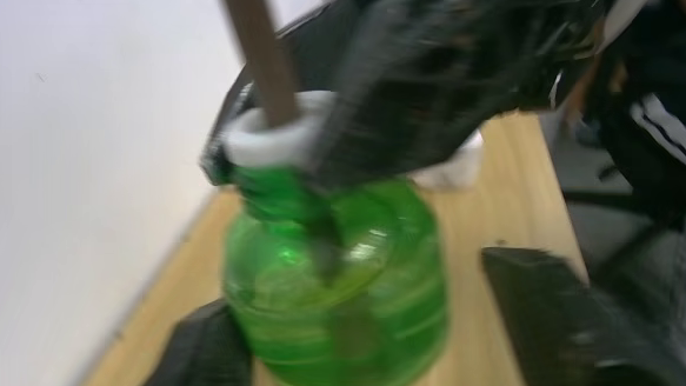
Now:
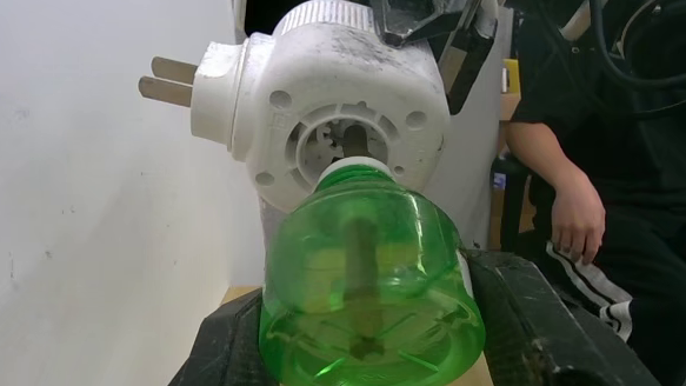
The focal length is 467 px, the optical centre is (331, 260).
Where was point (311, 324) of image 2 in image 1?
moved
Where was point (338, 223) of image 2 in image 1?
moved
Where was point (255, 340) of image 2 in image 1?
on the gripper
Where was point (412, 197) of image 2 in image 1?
moved
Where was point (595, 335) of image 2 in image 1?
on the gripper
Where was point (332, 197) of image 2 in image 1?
moved
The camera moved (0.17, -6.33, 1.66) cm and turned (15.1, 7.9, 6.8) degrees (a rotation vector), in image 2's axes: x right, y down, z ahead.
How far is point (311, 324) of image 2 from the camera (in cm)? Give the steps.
Same point in image 1: it moved, so can't triangulate
Estimated depth ≈ 8.0 cm
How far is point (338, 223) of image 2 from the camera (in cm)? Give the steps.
Same point in image 1: it moved, so can't triangulate
Estimated depth ≈ 8.6 cm
